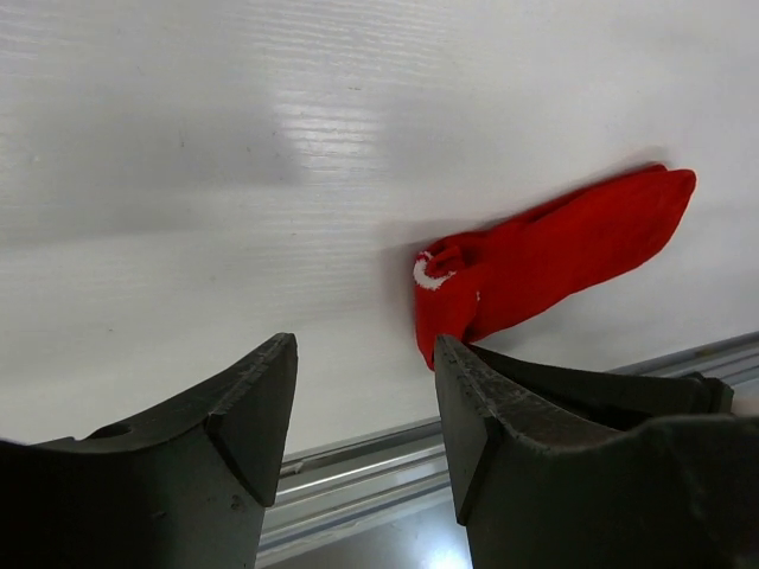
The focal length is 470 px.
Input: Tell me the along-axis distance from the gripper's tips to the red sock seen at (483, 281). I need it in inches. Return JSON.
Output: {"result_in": 3.1}
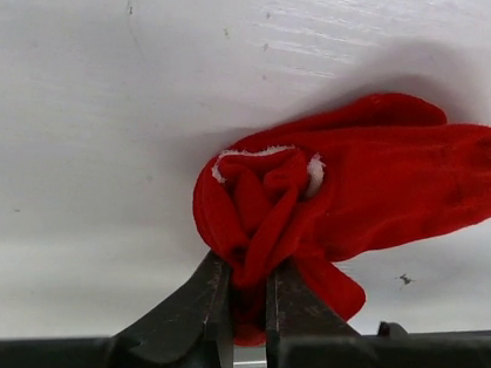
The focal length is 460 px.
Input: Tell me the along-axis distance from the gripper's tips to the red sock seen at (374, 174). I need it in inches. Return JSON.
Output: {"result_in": 0.5}
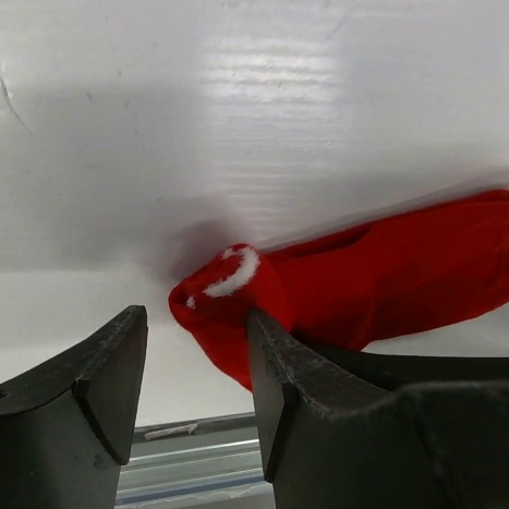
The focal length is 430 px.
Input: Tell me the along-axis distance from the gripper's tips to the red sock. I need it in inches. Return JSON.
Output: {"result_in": 1.5}
